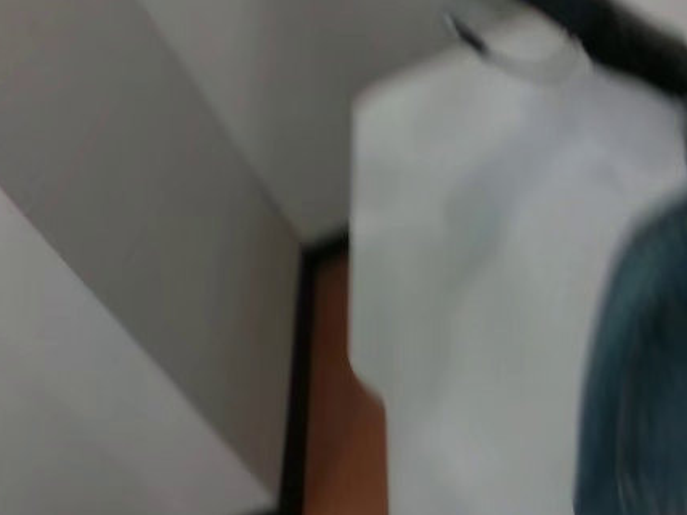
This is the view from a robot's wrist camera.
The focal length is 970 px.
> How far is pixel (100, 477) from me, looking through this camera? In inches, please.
60.6 in
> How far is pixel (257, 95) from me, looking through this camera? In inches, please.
74.7 in
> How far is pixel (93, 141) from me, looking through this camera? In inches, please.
58.6 in
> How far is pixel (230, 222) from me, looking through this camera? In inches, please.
71.8 in
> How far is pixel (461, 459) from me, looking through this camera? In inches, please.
19.1 in
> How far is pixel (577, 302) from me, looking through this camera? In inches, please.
21.3 in
